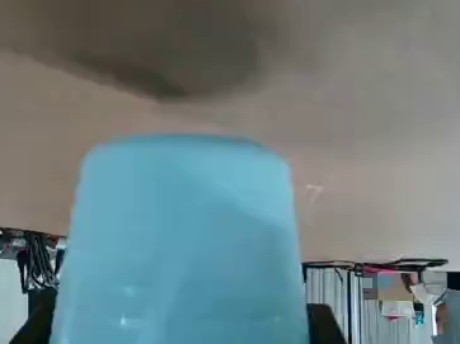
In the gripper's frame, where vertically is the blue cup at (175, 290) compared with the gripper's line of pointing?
3.0 cm up
